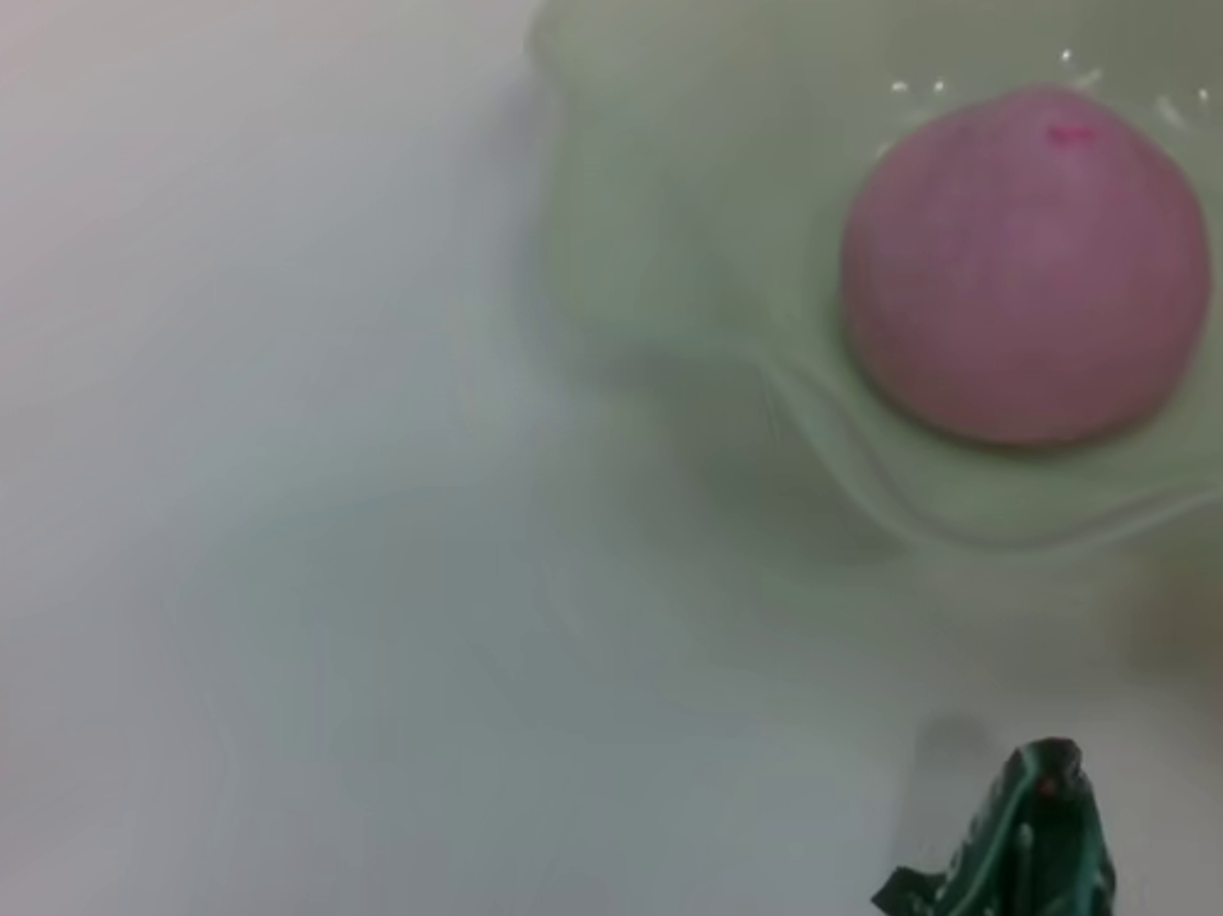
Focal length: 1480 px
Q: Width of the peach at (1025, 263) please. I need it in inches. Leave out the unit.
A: 2.5
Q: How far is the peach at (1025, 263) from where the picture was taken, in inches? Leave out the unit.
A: 9.9
